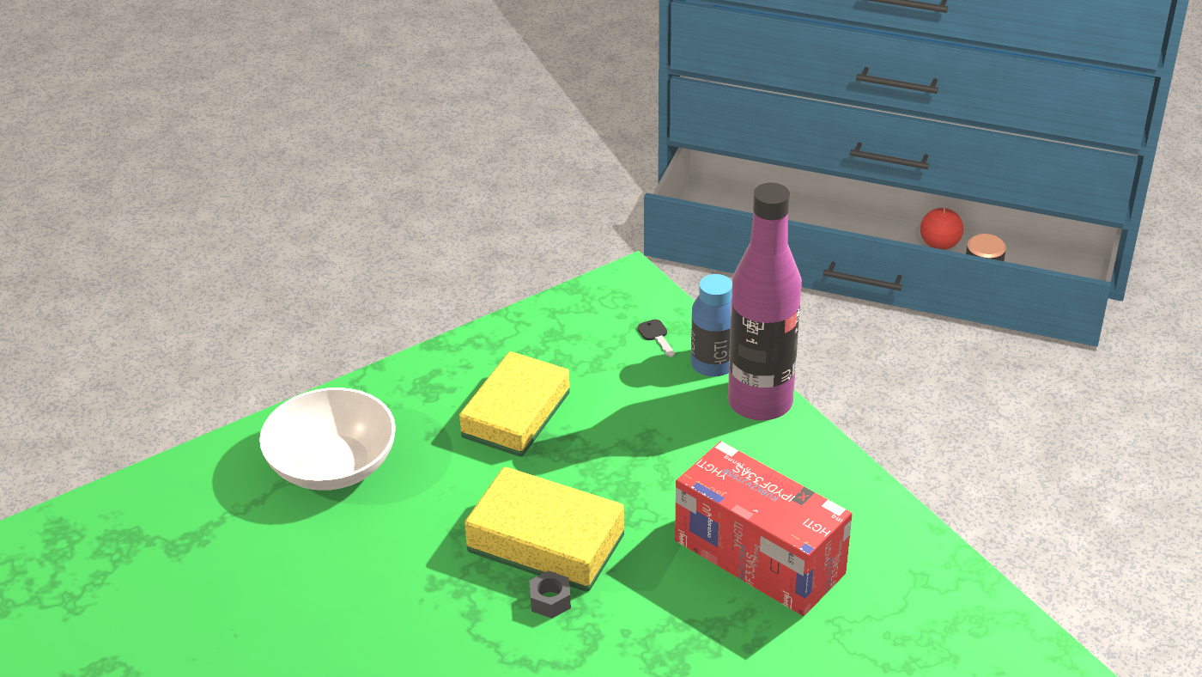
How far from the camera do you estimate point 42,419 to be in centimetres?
304.8

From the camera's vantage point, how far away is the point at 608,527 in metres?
1.501

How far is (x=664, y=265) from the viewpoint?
131.39 inches

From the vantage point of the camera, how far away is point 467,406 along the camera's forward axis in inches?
64.01

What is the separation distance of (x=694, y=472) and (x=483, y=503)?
0.587ft

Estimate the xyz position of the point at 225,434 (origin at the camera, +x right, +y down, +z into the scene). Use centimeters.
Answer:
(-33.9, 8.6, 164.6)

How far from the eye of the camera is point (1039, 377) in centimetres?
308.9

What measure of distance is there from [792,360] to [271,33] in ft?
8.580

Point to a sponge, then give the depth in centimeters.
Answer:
(514, 404), 162.7 centimeters

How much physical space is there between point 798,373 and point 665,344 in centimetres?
140.7

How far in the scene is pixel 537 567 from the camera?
59.16 inches

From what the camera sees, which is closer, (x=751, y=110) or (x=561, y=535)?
(x=561, y=535)

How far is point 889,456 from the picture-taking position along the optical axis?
294.9 centimetres

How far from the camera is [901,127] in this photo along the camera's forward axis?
10.347ft

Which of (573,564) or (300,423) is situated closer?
(573,564)

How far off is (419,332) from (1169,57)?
1336 mm

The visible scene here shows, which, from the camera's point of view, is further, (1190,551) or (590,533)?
(1190,551)

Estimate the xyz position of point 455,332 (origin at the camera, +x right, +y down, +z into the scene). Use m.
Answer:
(-0.140, -0.006, 1.750)
